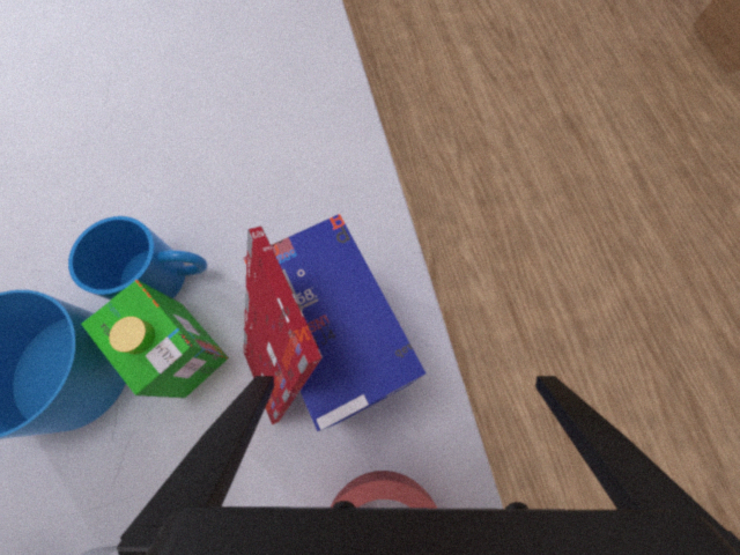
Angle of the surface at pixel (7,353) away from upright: 2°
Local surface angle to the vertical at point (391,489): 90°
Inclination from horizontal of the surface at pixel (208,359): 90°
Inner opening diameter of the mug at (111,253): 6.6 cm
